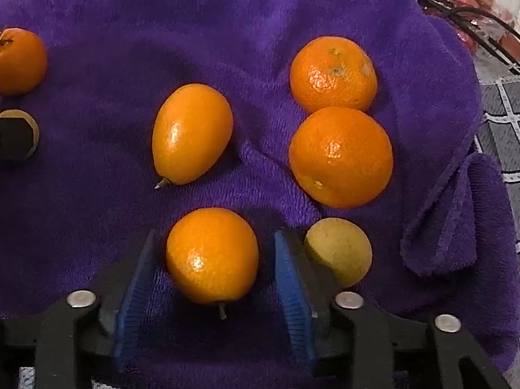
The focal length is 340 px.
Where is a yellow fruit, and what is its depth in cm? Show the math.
Pixel: (195, 123)
Endpoints: (161, 177), (216, 91)
Size in pixels = sqrt((216 - 161)**2 + (177 - 91)**2) = 102 px
True size ~ 4.1 cm
Depth = focal length * true size / size in pixels = 340 * 4.1 / 102 = 13.7 cm
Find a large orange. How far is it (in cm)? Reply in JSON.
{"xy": [339, 150], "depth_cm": 11.2}
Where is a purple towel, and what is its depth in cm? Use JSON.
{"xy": [26, 235], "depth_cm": 13.4}
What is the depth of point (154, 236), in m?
0.108
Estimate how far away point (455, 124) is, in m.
0.121
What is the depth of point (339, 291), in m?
0.079
